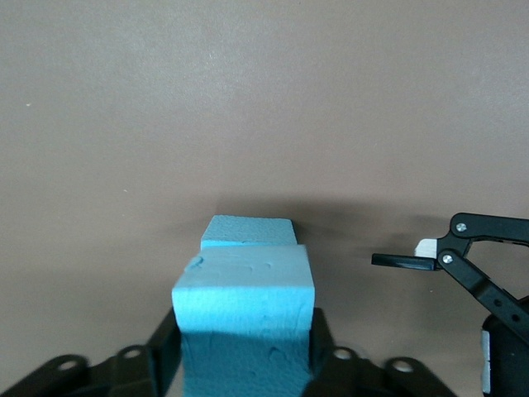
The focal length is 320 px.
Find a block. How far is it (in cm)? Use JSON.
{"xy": [228, 231], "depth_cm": 20.9}
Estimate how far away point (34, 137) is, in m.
0.230
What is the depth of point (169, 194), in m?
0.241
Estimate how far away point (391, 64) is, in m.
0.225
